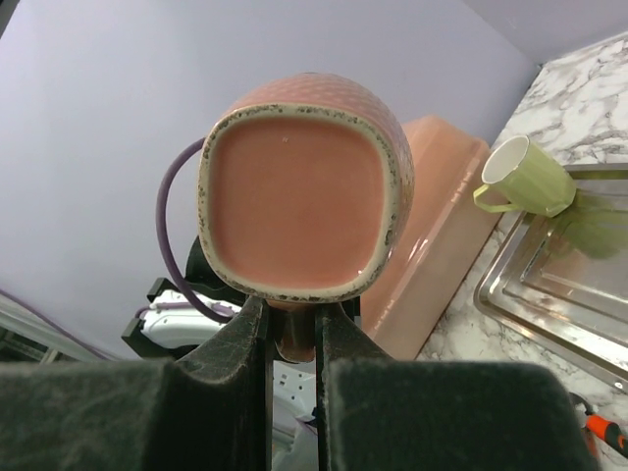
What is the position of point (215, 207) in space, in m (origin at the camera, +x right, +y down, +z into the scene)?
(-0.026, -0.008, 0.097)

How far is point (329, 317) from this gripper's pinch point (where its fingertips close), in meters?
0.05

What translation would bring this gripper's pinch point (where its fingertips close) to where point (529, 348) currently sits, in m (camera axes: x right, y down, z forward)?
(0.278, 0.122, 0.340)

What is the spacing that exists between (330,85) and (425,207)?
0.55m

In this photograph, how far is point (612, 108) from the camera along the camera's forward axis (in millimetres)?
574

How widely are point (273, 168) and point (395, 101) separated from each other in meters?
0.81

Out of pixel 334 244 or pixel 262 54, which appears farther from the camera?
pixel 262 54

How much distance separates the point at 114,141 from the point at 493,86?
815 mm

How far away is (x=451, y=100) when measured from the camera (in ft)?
2.78

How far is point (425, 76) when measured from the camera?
82.8 cm

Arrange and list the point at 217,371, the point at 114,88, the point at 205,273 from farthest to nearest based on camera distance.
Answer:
the point at 114,88, the point at 205,273, the point at 217,371

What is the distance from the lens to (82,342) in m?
0.80

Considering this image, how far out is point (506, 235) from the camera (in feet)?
2.08

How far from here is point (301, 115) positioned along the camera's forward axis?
0.289ft

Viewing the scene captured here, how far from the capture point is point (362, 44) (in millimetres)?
794

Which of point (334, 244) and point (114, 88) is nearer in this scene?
point (334, 244)

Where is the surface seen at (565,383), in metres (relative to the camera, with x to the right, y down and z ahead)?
(0.279, 0.162, 0.426)

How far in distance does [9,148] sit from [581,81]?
1.06m

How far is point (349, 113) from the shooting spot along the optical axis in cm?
8.7

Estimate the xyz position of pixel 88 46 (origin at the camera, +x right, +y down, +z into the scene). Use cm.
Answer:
(-42.8, -35.9, 71.2)

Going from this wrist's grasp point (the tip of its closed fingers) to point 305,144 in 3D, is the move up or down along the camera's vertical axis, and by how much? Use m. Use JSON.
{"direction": "up", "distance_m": 0.042}

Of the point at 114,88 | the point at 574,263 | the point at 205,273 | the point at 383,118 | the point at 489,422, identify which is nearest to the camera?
the point at 489,422

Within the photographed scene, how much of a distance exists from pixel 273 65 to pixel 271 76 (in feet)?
0.07

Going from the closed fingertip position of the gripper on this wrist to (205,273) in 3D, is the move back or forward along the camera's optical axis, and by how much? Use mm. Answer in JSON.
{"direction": "forward", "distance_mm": 186}

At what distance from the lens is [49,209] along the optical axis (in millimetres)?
751

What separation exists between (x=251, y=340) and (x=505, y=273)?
592 millimetres

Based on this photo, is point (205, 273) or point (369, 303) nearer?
point (205, 273)
